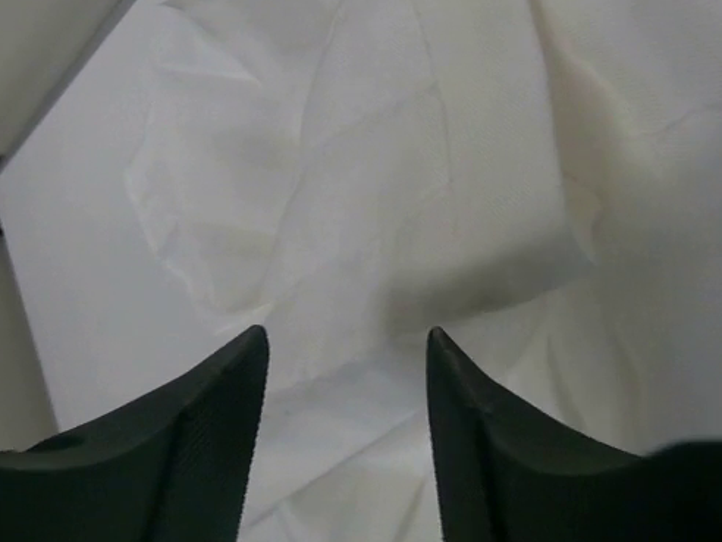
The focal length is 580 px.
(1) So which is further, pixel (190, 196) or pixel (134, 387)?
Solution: pixel (134, 387)
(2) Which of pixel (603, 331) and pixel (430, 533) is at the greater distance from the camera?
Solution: pixel (430, 533)
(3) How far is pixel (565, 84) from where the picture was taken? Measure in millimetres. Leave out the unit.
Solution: 200
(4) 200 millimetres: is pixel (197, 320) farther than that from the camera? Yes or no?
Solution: yes
